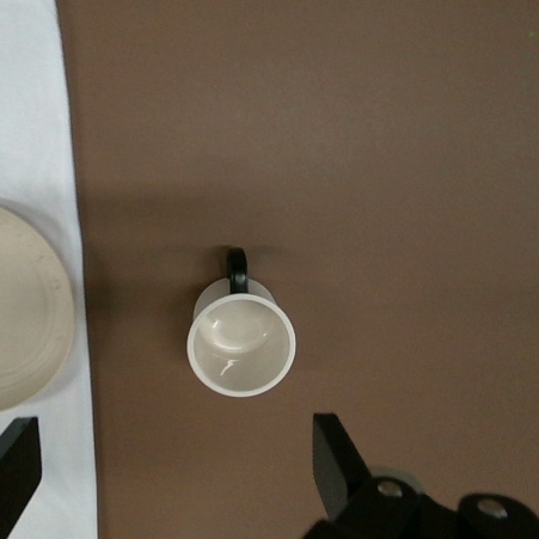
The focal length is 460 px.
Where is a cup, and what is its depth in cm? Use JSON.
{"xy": [243, 342], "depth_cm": 47.0}
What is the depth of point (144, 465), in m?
0.501
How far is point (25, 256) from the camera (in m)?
0.448
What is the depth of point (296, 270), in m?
0.467
